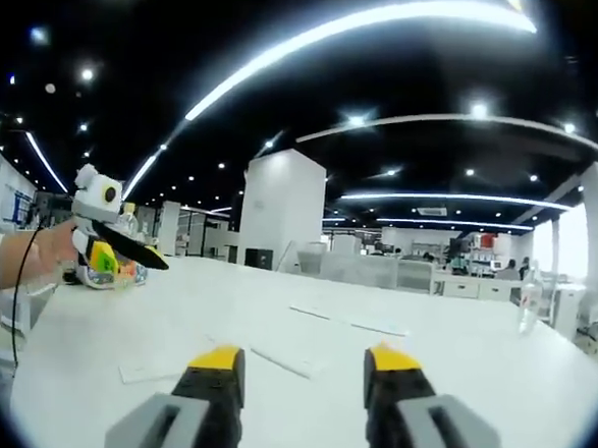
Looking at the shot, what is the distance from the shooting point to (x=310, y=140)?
3466 millimetres

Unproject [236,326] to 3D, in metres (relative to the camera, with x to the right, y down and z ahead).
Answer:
(-0.118, 0.189, 0.356)

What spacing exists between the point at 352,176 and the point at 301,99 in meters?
2.470

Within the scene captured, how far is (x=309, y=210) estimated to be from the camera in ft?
11.516

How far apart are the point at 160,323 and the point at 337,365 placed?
307 mm

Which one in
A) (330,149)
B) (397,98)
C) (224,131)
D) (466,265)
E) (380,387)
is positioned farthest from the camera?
(466,265)

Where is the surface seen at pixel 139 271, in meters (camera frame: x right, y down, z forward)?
(-0.477, 0.126, 0.497)

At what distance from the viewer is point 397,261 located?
110.3 cm

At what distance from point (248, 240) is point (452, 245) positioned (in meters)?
4.906

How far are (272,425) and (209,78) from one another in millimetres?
2916

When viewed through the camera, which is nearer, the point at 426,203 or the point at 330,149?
the point at 330,149

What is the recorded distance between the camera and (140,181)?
472.2 cm

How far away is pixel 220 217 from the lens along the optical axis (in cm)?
517.6

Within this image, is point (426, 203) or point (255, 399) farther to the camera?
point (426, 203)

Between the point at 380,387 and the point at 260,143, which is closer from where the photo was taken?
the point at 380,387

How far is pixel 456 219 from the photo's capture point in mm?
5010

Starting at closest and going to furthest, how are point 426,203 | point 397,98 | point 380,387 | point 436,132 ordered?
point 380,387, point 397,98, point 436,132, point 426,203

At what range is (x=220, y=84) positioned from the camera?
5.867 ft

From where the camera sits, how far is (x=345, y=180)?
478.1 cm

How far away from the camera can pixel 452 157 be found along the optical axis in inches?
116.20

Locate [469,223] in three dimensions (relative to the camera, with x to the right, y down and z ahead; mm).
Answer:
(5053, -174, 4936)

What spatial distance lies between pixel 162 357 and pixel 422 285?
2.185 metres

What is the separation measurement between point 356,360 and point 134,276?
1.982 feet
